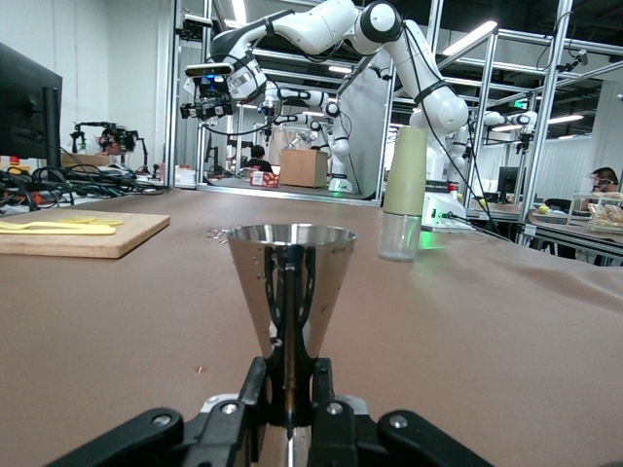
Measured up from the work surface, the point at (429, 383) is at 0.0 in.
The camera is 5.5 in above the work surface.
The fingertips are 2.0 in off the work surface.
